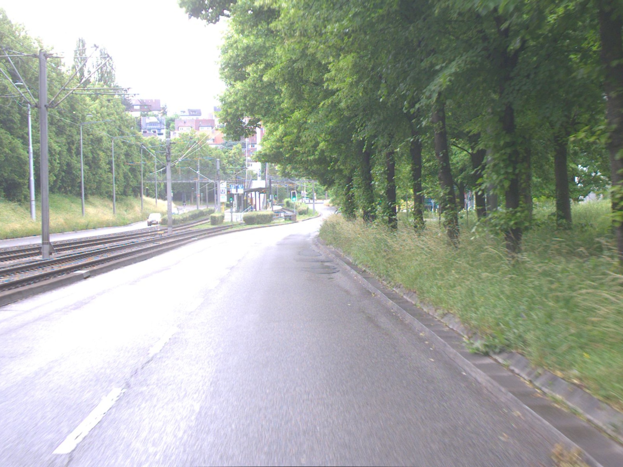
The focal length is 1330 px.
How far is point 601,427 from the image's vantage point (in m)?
8.85

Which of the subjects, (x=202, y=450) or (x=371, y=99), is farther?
(x=371, y=99)

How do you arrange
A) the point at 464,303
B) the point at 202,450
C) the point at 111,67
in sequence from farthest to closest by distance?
1. the point at 111,67
2. the point at 464,303
3. the point at 202,450

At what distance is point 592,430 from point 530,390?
179 cm

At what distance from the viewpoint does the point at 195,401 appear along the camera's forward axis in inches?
424

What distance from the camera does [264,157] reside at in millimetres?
64249

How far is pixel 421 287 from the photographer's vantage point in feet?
72.2

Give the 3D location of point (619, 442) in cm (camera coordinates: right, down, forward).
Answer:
(188, 127, 817)

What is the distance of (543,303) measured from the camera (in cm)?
1375

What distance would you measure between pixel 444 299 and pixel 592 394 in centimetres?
848

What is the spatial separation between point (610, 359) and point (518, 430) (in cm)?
129

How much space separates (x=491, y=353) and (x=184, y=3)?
12662 millimetres

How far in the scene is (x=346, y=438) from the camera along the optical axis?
29.6 feet

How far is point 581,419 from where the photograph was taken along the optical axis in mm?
9252

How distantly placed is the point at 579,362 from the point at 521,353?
6.65ft

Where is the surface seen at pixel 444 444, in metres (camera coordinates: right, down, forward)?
(0.88, 1.38, 8.81)

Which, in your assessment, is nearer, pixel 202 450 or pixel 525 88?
pixel 202 450

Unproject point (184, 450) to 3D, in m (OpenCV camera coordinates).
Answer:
(-0.82, 1.39, 8.55)

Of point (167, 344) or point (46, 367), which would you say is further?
point (167, 344)

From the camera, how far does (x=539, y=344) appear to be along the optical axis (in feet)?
38.0

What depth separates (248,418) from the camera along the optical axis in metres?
9.74

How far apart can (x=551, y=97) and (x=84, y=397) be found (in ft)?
31.7

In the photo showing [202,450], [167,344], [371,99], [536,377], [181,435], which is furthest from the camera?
[371,99]
